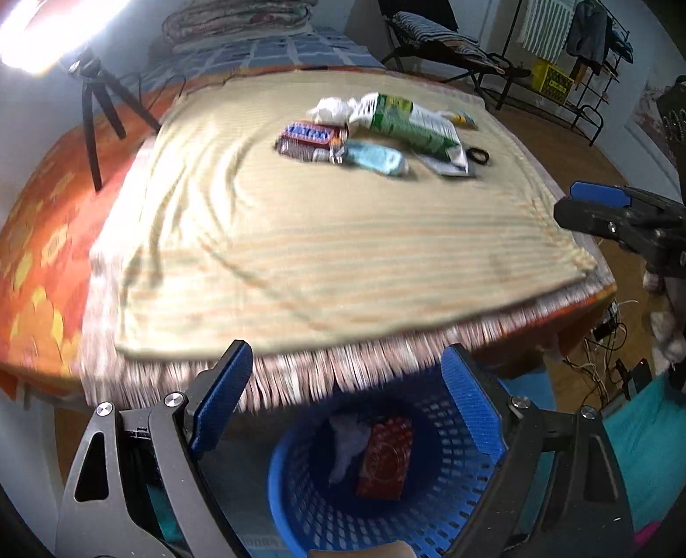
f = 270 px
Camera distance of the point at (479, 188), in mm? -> Along the camera's viewing axis, the point at (479, 188) is 275 millimeters out.
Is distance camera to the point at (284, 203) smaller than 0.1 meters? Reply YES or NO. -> NO
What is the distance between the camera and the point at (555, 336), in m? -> From where the picture was taken, the point at (555, 336) is about 0.421 meters away.
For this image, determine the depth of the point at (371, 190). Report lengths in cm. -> The point at (371, 190) appears at a camera distance of 24.5 centimeters.
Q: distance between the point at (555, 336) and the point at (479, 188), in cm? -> Going straight from the point at (555, 336) to the point at (479, 188) covers 38.9 centimeters.
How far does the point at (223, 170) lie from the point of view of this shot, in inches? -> Along the camera's viewing axis, the point at (223, 170) is 9.4 inches out.
